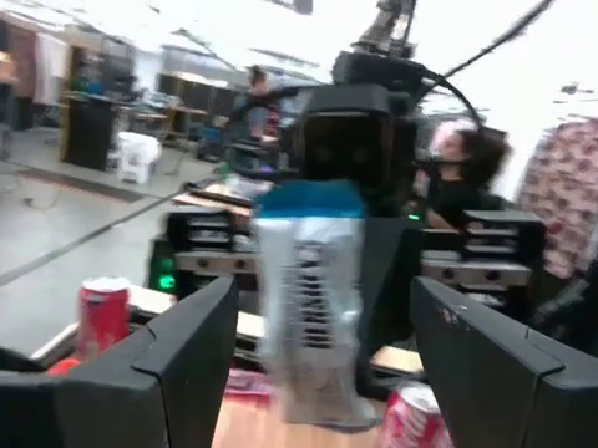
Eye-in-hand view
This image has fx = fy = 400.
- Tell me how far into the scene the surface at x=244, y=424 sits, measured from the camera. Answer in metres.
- I'd estimate 0.521 metres.
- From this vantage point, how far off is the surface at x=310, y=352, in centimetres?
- Around 12.0 centimetres.
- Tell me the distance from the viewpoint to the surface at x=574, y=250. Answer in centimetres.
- It's about 286.0 centimetres away.
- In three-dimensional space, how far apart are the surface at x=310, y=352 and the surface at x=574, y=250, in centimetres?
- They're about 336.4 centimetres apart.
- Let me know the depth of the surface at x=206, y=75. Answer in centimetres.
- Somewhere near 544.4 centimetres.
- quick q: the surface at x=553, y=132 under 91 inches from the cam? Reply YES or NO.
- NO.
